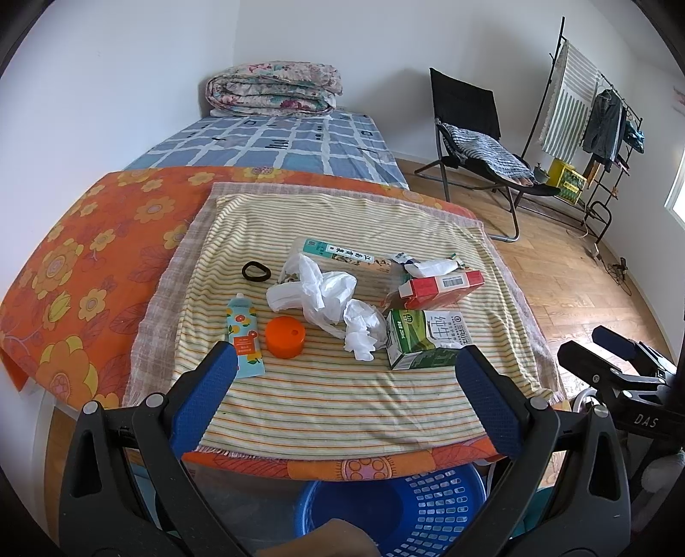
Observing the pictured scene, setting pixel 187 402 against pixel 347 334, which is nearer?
pixel 187 402

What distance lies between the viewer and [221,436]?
0.20 m

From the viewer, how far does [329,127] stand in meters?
1.13

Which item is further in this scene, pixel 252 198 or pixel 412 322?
pixel 252 198

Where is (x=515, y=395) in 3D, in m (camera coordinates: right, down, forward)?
(0.058, 0.043, 0.069)

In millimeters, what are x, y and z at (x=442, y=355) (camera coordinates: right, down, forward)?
(119, 103, 292)

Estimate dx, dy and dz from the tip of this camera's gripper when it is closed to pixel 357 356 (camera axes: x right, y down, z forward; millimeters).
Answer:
(14, 53, 128)

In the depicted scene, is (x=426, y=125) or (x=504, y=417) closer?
(x=504, y=417)

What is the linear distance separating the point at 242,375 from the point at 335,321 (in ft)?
0.39

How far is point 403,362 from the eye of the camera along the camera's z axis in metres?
0.28

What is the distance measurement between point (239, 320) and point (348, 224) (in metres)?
0.28

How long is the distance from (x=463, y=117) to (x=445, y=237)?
130.7 centimetres

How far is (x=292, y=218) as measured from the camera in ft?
1.53

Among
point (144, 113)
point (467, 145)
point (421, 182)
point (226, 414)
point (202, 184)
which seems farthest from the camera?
point (421, 182)

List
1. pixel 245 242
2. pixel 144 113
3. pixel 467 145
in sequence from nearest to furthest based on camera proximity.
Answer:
pixel 245 242
pixel 144 113
pixel 467 145

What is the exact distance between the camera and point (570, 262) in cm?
128.3

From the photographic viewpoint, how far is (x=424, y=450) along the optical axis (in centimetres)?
23.4

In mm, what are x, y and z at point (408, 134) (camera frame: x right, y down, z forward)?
(469, -984, 1691)

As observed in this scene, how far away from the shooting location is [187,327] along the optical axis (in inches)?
10.66

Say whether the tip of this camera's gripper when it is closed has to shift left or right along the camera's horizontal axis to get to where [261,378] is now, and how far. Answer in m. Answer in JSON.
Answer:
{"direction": "left", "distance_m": 0.089}

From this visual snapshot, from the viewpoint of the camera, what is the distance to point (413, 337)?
0.941 feet

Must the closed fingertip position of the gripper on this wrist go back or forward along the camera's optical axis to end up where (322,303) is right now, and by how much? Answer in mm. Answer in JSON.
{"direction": "forward", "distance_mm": 146}

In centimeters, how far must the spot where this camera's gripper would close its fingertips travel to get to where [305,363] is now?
17.1

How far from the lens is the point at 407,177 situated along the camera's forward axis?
1.56 m

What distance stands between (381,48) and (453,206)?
139.2cm

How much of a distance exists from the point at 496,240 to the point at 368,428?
1.29 m

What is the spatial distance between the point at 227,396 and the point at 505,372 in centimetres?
36.9
